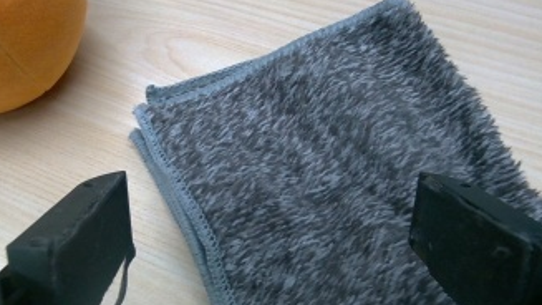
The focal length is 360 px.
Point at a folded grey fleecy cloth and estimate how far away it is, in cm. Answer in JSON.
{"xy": [337, 191], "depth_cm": 14.4}
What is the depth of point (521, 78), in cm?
19.7
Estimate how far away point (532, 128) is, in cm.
17.9
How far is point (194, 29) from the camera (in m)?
0.22
